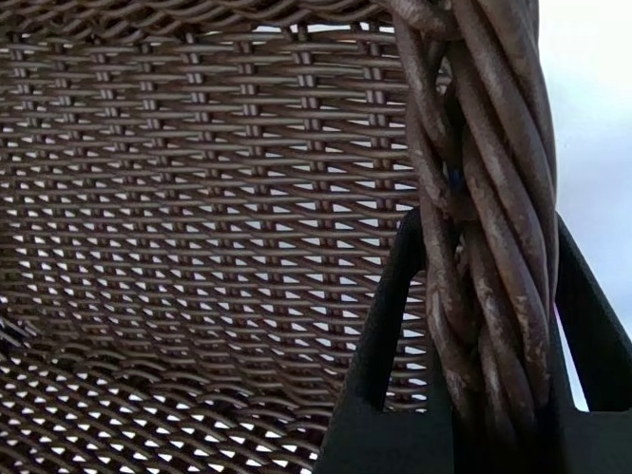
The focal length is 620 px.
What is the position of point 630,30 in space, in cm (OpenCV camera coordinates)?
(14.3, -9.4, 26.0)

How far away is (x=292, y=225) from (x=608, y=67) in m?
0.165

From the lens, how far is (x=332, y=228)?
0.219 m

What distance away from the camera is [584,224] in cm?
28.1

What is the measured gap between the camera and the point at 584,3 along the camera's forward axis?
26.5 centimetres

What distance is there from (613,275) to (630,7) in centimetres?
12.5

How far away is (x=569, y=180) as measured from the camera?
0.280 metres

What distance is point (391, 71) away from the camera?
19.8 cm

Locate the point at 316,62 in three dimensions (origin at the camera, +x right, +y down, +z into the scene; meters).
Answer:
(0.001, -0.058, 0.206)

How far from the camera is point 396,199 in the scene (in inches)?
8.13

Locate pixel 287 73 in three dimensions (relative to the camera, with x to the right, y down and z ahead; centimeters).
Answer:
(-0.9, -5.5, 21.1)

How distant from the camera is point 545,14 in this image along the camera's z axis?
0.890 ft

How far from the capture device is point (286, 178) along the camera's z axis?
0.222 m

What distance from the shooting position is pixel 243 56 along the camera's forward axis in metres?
0.216
